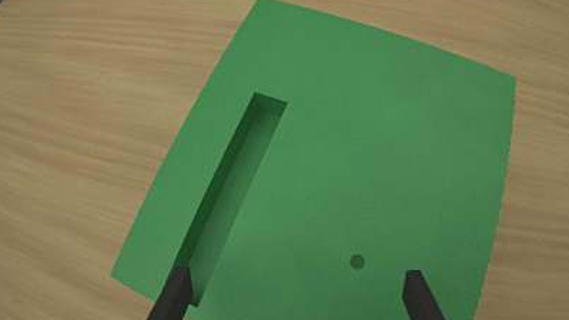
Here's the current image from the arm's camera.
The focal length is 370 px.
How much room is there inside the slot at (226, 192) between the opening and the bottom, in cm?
2 cm
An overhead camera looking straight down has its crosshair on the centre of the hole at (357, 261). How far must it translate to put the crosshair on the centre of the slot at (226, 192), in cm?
6 cm
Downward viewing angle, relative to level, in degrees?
69 degrees
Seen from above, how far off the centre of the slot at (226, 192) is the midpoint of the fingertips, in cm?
5 cm
